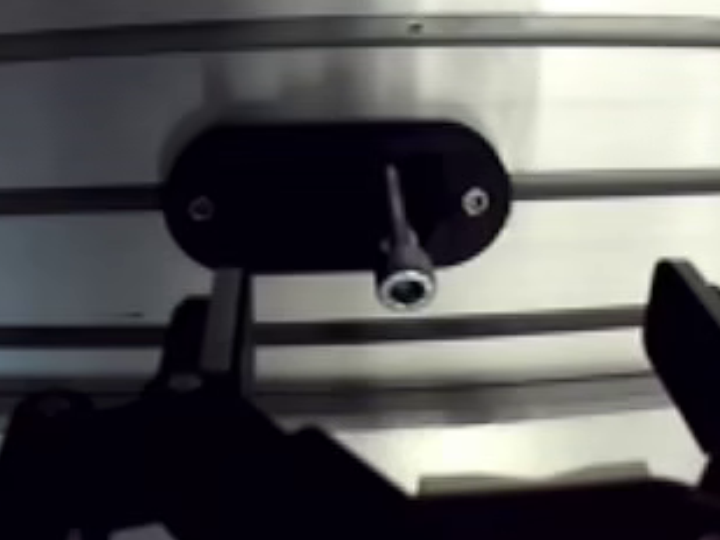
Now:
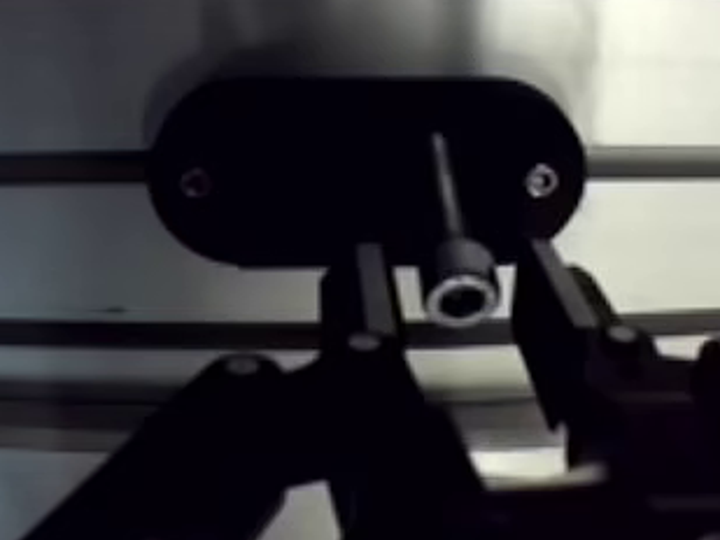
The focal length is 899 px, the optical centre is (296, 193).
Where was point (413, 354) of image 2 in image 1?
[369, 349]
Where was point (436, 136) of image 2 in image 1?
[390, 167]
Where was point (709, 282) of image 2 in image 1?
[628, 284]
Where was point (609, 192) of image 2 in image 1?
[538, 209]
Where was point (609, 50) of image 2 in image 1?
[531, 95]
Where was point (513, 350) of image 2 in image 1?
[464, 344]
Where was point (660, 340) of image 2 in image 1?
[589, 334]
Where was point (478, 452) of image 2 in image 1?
[439, 431]
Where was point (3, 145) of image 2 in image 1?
[43, 182]
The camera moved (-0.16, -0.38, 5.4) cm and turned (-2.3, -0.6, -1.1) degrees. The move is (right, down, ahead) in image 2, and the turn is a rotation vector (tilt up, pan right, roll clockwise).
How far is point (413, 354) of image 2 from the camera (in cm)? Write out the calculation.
Same point in image 1: (369, 349)
Lens distortion: small
Without the rotation = (369, 349) rotated by (2.3, 0.6, 1.1) degrees = (375, 314)
Disparity in y = 314 - 354 = -40 px
Pixels from centre = 314 - 193 = 121 px
Depth = (focal length · move down - pixels from centre · move ahead) / disparity = (899 · (-0.38) - 121 · 5.4) / (-40) = (-341.62 - 653.4) / (-40) = -995.02 / (-40) = 24.9 cm
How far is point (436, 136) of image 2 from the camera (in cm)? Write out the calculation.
Same point in image 1: (390, 167)
Lens distortion: small
Without the rotation = (390, 167) rotated by (2.3, 0.6, 1.1) degrees = (401, 133)
Disparity in x = 401 - 436 = -35 px
Pixels from centre = 401 - 296 = 105 px
Depth = (focal length · move right - pixels from centre · move ahead) / disparity = (899 · (-0.16) - 105 · 5.4) / (-35) = (-143.84 - 567) / (-35) = -710.84 / (-35) = 20.3 cm
